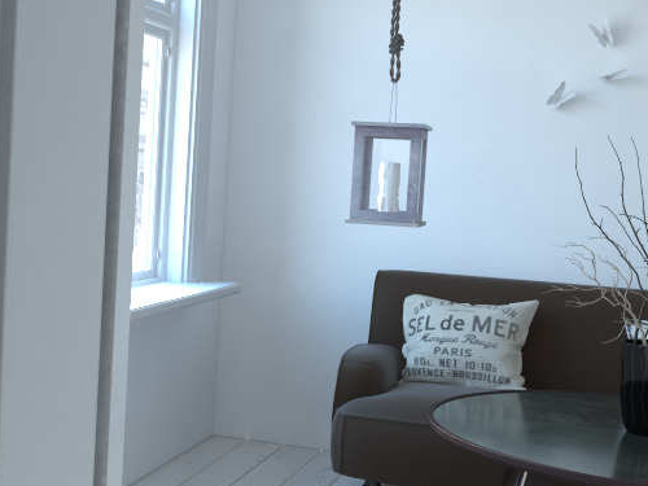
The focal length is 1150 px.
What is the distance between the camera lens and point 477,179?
4905mm

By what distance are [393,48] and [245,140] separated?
1582 millimetres

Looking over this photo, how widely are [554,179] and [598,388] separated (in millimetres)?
876

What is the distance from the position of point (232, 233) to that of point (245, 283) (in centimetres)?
23

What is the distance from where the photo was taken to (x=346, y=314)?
5.06 m

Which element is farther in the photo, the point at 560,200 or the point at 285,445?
the point at 285,445

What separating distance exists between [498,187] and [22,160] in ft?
13.0

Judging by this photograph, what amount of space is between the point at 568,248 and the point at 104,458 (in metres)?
3.75

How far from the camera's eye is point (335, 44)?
16.5 ft

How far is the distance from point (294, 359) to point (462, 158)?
3.74 ft

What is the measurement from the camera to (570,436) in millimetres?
3424

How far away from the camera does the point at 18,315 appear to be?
1.06 metres

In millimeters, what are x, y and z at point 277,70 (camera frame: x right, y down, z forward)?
(-205, -762, 5091)

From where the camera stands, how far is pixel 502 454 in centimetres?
311

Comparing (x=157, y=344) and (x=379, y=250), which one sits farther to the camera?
(x=379, y=250)

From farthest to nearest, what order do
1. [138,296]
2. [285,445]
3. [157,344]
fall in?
1. [285,445]
2. [157,344]
3. [138,296]

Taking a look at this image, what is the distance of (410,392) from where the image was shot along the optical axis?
4213 millimetres

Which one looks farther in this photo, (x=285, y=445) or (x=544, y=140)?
(x=285, y=445)

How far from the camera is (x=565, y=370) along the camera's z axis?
4558mm

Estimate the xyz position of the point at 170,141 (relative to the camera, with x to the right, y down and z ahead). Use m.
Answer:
(-0.61, -0.40, 4.55)

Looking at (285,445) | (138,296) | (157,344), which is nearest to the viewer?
(138,296)

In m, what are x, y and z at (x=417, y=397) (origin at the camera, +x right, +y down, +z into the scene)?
(0.33, 0.55, 4.14)

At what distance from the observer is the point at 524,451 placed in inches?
125
